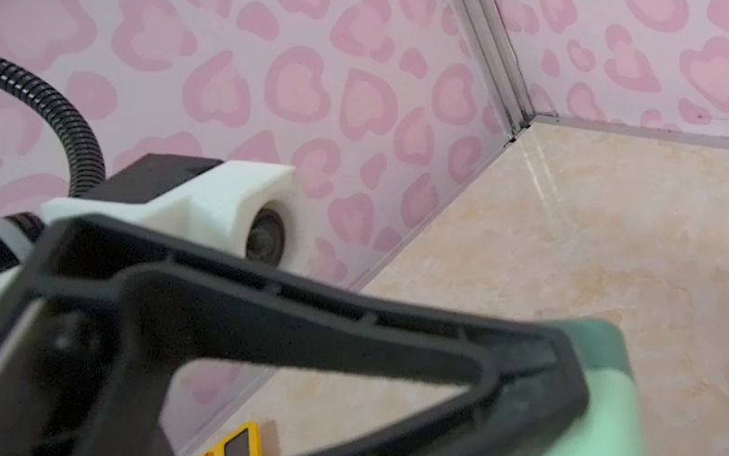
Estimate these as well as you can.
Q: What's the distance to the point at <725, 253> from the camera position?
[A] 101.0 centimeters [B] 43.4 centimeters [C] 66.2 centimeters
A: B
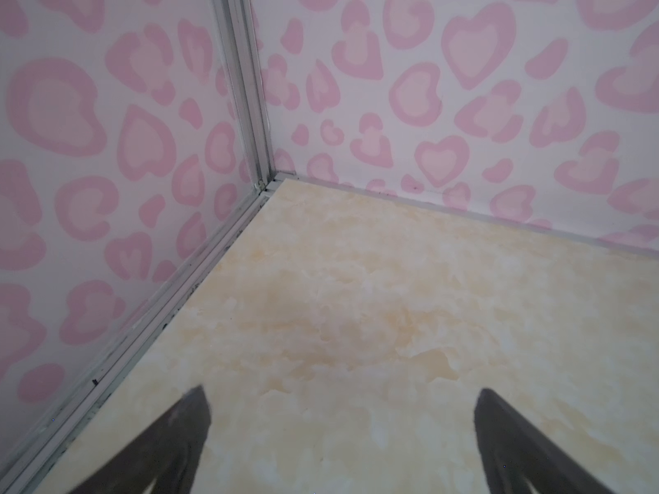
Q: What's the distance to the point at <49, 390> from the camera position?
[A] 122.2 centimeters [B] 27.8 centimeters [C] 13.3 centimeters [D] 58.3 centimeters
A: B
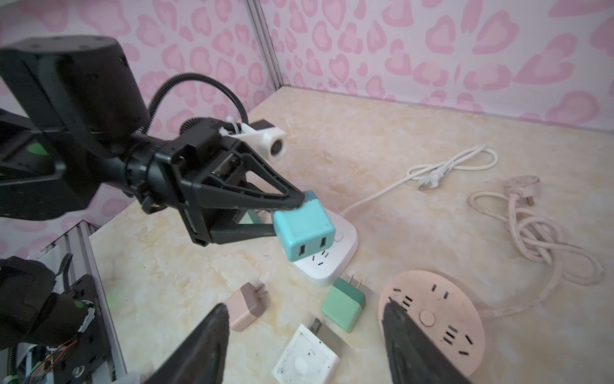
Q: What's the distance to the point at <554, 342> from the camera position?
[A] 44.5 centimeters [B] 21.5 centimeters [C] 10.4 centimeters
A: B
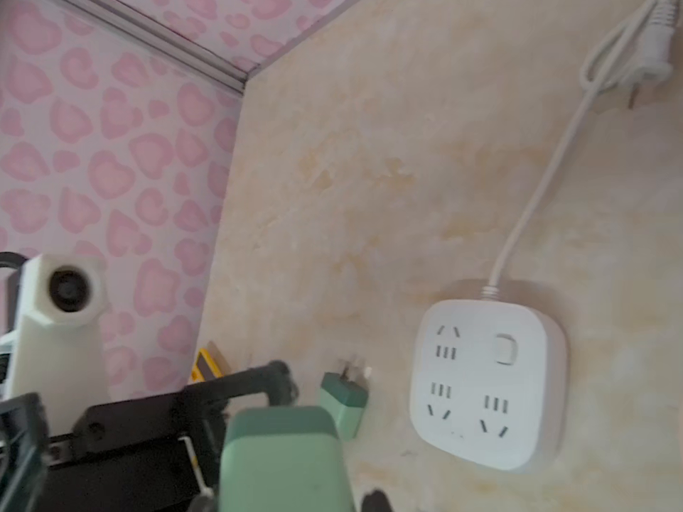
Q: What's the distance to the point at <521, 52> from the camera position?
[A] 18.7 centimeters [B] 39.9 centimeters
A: B
